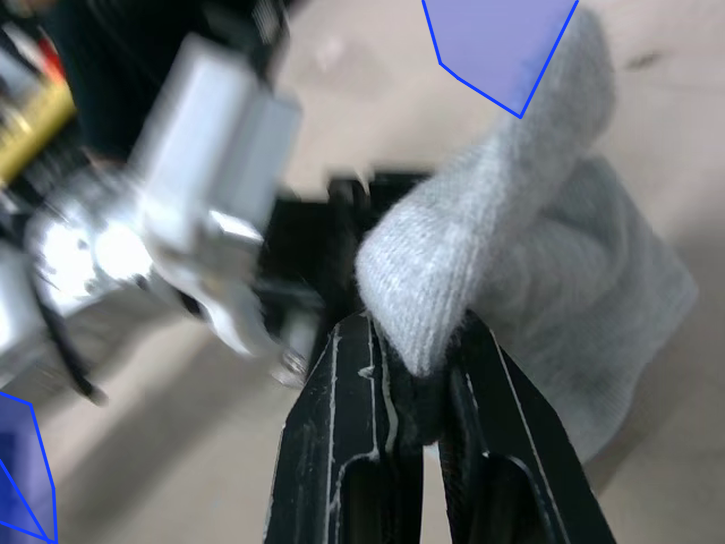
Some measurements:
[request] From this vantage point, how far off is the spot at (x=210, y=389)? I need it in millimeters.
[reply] about 239 mm
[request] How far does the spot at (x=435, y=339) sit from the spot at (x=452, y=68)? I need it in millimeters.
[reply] about 260 mm
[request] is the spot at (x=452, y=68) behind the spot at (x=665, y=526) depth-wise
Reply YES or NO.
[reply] YES
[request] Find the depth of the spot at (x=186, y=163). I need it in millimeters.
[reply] about 104 mm
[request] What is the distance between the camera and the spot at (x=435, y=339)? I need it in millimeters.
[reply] about 67 mm
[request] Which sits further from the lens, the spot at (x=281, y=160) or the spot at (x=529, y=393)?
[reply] the spot at (x=281, y=160)
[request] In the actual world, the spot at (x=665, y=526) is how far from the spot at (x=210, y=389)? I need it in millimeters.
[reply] about 204 mm
